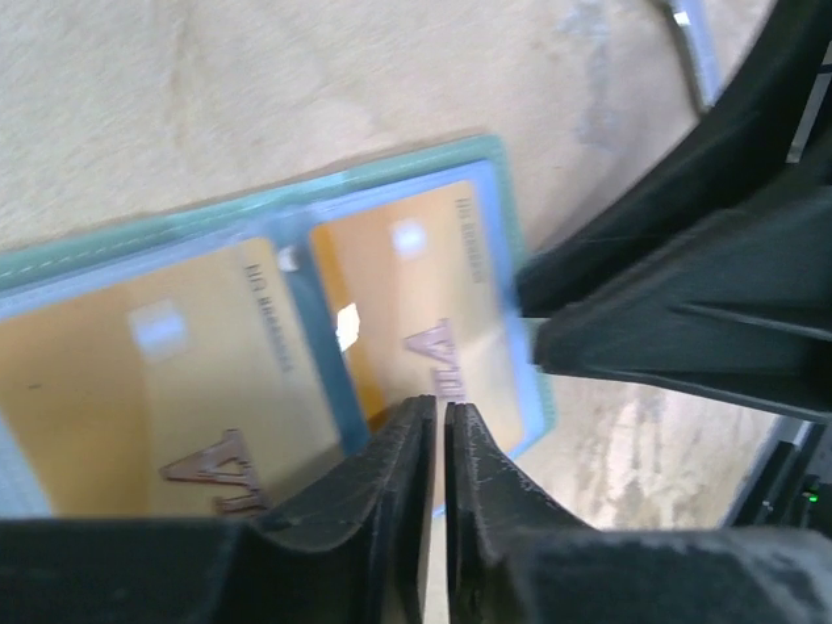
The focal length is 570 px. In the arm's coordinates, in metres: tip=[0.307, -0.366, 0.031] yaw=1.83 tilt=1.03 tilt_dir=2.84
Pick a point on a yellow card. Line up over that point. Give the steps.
Yellow card: pixel (149, 377)
Going straight down, the gripper lands at: (395, 401)
Gap right in the picture ≈ -0.064 m
Gap up in the picture ≈ 0.012 m
Picture right, in the arm's axes = (cos(yaw), sin(yaw)) = (cos(1.83), sin(1.83)) = (-0.256, 0.967)
Picture up, in the arm's axes = (-sin(yaw), cos(yaw)) = (-0.967, -0.256)
Move = gap right · picture right + gap up · picture up = -0.064 · (-0.256, 0.967) + 0.012 · (-0.967, -0.256) = (0.005, -0.065) m
Goal = tip + move = (0.307, -0.366) + (0.005, -0.065) = (0.312, -0.431) m
Length of the move = √(0.005² + (-0.065)²) = 0.065 m
Lined up already (within 0.02 m)? 0.065 ≥ 0.02, so no
